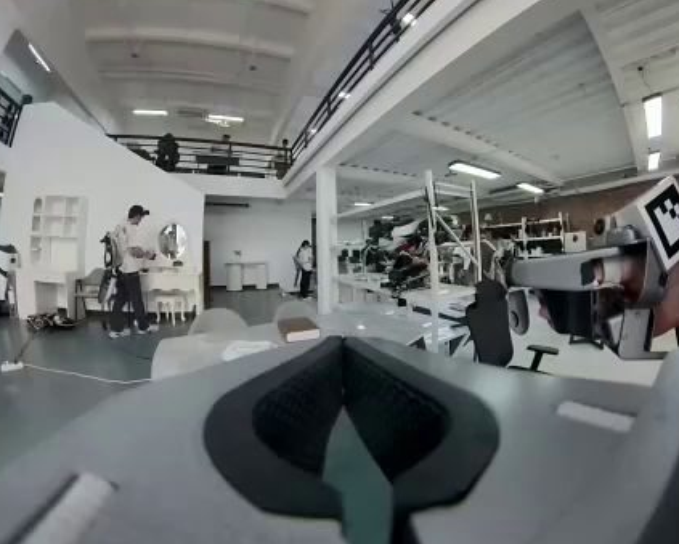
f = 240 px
[request] What's the camera's distance to pixel <427, 186>?
[A] 1.73 m
[B] 3.18 m
[reply] A
[request] Of pixel <535, 239> and pixel <398, 206>, which one is farther from the camera?
[A] pixel <535, 239>
[B] pixel <398, 206>
[reply] A
[request] What's the distance to pixel <262, 265> from the camera position?
[A] 6.48 m
[B] 1.56 m
[C] 3.18 m
[reply] A
